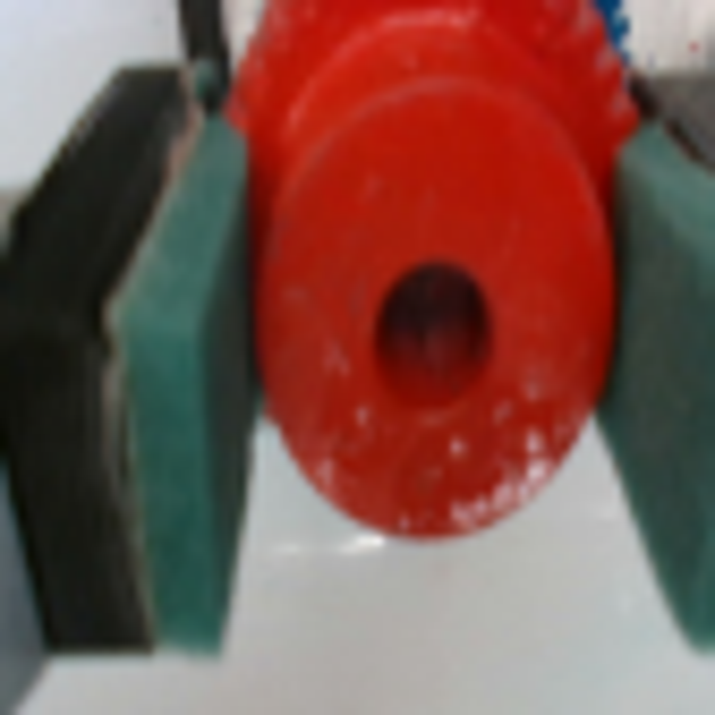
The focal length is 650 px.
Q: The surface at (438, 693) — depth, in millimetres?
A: 340 mm
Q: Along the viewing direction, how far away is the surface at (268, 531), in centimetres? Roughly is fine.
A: 31 cm
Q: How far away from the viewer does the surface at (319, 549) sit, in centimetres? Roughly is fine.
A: 31 cm
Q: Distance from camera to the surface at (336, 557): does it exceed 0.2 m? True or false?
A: True
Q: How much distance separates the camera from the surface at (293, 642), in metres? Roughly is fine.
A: 0.33 m
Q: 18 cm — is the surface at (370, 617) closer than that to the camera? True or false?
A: False
